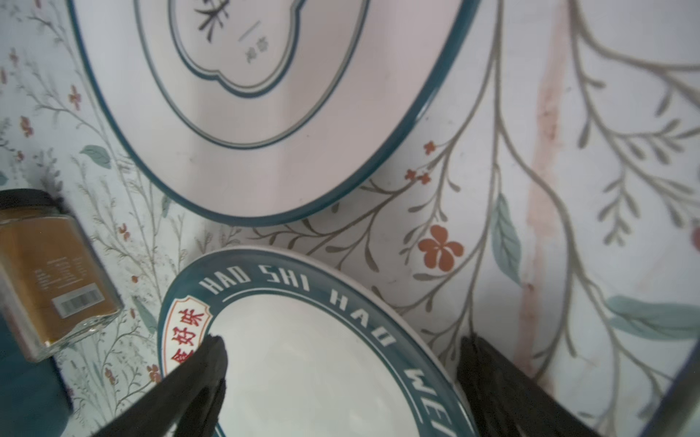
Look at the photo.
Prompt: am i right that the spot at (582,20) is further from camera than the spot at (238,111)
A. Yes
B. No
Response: B

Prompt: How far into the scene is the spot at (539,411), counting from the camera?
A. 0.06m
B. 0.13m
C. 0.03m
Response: A

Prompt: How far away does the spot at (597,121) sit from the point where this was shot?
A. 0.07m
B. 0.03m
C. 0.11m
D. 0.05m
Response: A

